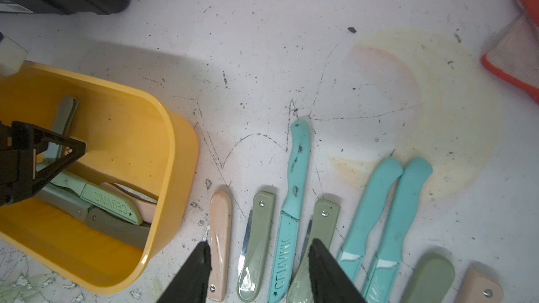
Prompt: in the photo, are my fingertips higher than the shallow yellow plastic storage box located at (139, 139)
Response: no

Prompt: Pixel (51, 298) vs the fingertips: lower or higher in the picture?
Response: lower

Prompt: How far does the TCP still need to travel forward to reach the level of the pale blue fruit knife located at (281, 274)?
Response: 6.1 cm

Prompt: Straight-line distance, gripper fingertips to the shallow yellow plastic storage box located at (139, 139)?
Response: 21.5 cm

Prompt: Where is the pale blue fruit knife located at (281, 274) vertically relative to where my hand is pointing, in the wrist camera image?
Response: down 11.2 cm

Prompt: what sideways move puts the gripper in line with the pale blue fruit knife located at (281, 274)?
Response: right 2.3 cm

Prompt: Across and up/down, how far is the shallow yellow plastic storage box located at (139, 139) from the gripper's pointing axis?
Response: left 14.2 cm, then down 3.0 cm

